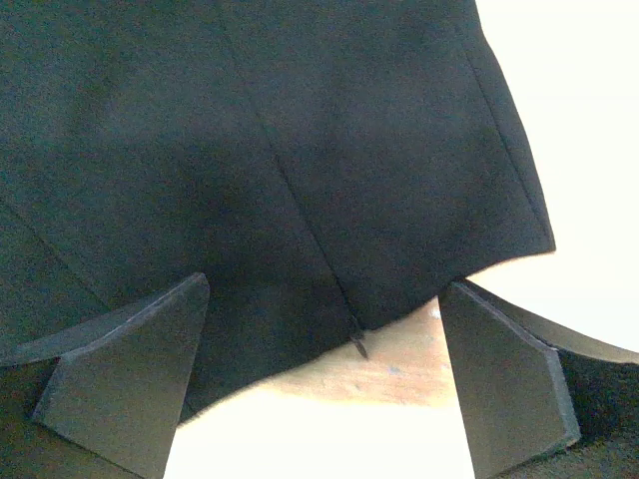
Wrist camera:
When the surface at (x=320, y=227) and the surface at (x=456, y=329) are compared by distance to the camera, the closer is the surface at (x=456, y=329).
From the lens, the surface at (x=493, y=245) is about 14.8 centimeters away.
Seen from the camera, the surface at (x=289, y=346) lies at a depth of 15.6 centimeters.
The range from the camera to the surface at (x=25, y=321) is 14.9 centimeters.
The surface at (x=316, y=453) has a depth from the camera of 15.5 centimeters.
